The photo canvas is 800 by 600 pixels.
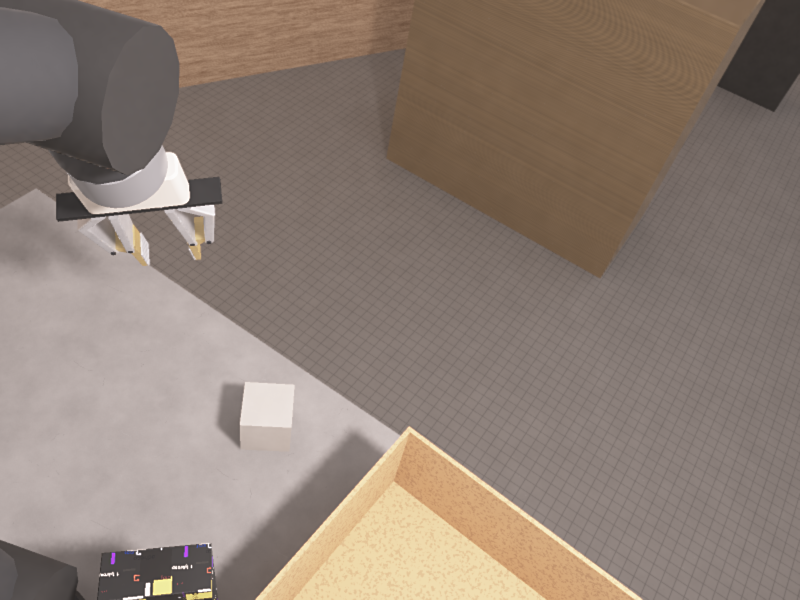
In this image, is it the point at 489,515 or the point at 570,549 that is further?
the point at 489,515

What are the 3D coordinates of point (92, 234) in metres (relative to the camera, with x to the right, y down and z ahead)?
(-0.262, -0.056, 0.612)

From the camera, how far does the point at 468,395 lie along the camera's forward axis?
2030 mm

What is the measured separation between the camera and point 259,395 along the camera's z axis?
0.827 meters

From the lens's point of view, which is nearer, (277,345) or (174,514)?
(174,514)

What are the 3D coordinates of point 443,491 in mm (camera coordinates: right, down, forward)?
(48, 209, 785)

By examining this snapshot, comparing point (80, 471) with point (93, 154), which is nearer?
point (93, 154)

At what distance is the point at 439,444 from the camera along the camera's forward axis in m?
1.916

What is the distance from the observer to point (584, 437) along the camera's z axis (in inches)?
78.77

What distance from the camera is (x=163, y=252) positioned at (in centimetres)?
219.0

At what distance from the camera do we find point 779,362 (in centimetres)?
229.7

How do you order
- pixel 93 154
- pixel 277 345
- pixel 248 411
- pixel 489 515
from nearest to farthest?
1. pixel 93 154
2. pixel 489 515
3. pixel 248 411
4. pixel 277 345

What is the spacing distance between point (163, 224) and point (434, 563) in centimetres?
175.0

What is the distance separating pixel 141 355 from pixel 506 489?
3.962 feet

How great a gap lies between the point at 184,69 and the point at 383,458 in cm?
232.8

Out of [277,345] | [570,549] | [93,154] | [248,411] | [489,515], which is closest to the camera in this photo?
[93,154]

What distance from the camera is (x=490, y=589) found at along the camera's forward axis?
0.781m

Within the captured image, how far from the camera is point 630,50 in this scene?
1.895 metres

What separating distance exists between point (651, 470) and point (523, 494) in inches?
15.17

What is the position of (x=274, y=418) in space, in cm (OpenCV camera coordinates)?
(-14.2, 13.4, 81.1)

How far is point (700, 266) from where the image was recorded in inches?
99.65

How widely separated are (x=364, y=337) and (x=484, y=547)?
1328 mm

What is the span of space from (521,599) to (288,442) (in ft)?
1.020
